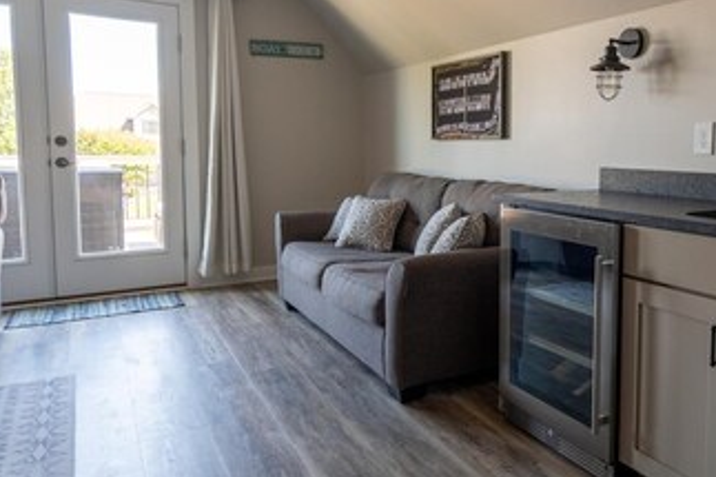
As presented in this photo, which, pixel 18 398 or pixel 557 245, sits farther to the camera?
pixel 18 398

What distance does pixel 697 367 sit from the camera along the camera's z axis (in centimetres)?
148

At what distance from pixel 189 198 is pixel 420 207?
199 centimetres

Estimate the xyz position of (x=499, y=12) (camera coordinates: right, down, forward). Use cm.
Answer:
(79, -125, 294)

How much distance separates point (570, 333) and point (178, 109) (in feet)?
11.9

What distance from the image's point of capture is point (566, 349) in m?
2.01

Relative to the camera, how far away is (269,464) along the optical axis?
88.1 inches

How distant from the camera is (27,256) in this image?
14.7 ft

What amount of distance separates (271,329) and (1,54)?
2.51 meters

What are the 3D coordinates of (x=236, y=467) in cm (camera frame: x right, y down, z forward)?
(-38, 79, 224)

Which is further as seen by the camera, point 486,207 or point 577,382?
point 486,207

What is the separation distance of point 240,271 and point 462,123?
7.36ft

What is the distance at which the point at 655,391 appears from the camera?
1.64 m

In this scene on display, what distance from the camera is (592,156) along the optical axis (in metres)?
2.57

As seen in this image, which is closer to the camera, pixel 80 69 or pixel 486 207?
pixel 486 207

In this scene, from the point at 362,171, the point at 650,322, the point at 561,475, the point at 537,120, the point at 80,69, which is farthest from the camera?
the point at 362,171

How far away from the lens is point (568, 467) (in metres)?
1.99

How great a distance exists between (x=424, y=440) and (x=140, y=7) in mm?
3740

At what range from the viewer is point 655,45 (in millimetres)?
2168

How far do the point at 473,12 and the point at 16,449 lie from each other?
284 centimetres

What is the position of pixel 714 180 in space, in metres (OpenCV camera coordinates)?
(1.38, -0.22, 1.93)

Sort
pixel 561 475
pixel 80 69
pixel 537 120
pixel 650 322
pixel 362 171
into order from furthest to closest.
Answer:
pixel 362 171 → pixel 80 69 → pixel 537 120 → pixel 561 475 → pixel 650 322

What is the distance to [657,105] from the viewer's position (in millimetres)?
2193
